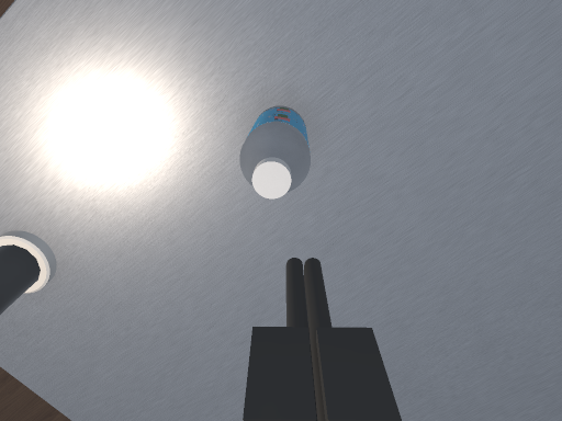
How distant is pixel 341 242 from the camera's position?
1.774 ft

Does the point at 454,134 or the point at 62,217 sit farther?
the point at 62,217

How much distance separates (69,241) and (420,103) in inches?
19.42

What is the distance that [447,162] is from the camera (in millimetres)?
496

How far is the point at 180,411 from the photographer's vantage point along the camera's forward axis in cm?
66.3

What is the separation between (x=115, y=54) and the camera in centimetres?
46.1

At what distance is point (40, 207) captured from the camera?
1.757 ft

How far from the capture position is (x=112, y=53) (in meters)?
0.461

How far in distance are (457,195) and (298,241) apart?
0.699ft

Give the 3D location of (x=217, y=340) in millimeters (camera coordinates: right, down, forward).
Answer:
(-96, 197, 607)

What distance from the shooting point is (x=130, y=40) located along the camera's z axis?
0.455 meters

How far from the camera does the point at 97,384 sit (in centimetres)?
64.7

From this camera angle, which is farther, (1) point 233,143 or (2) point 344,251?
(2) point 344,251

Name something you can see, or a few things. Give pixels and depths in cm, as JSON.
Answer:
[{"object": "bottle", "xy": [273, 148], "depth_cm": 32.8}]

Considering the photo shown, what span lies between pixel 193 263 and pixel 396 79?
35.5cm

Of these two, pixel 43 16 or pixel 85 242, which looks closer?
pixel 43 16

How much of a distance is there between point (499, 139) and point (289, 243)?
0.956 ft

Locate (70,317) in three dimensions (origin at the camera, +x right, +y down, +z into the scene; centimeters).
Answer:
(-31.5, 16.0, 60.0)
